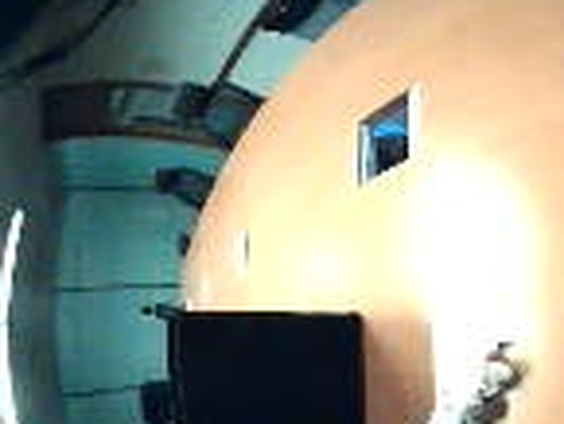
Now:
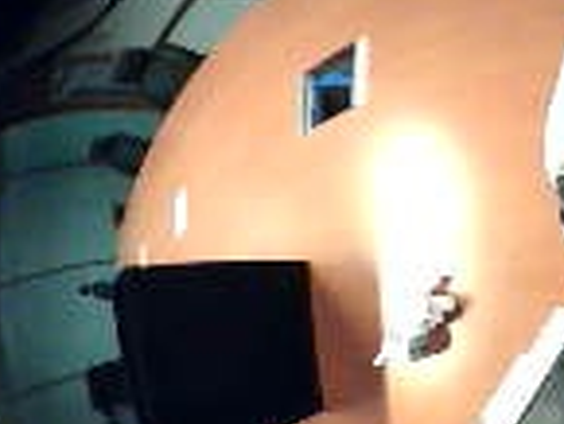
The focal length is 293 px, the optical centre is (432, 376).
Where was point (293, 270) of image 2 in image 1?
[345, 324]
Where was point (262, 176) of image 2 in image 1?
[318, 226]
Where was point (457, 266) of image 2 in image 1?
[515, 332]
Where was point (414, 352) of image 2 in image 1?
[466, 421]
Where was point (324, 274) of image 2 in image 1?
[377, 330]
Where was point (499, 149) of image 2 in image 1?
[561, 206]
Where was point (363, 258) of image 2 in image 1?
[416, 318]
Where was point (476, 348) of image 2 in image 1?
[535, 421]
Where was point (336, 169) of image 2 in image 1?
[391, 223]
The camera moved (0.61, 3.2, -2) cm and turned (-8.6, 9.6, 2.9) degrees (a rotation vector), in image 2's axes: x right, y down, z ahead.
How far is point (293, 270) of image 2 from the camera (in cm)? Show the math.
Match in image 1: (345, 324)
Lens distortion: too large to triangulate
Depth by eye ≈ 43.0 cm
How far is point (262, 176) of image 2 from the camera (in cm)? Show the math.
Match in image 1: (318, 226)
Lens distortion: too large to triangulate
Depth by eye ≈ 47.2 cm
